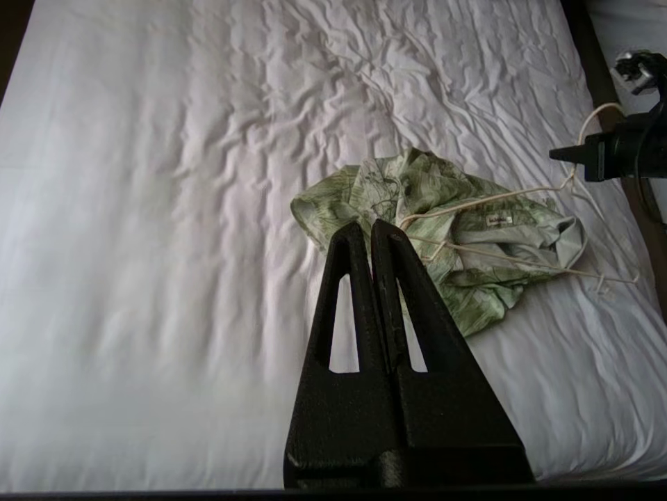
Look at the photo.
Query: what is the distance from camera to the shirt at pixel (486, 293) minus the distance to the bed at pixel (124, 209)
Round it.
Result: about 0.14 m
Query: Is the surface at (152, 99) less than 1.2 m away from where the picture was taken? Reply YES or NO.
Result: YES
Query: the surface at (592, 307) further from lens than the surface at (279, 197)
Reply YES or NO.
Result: YES
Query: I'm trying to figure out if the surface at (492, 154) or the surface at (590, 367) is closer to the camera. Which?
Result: the surface at (590, 367)
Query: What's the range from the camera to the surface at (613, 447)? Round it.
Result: about 0.72 m
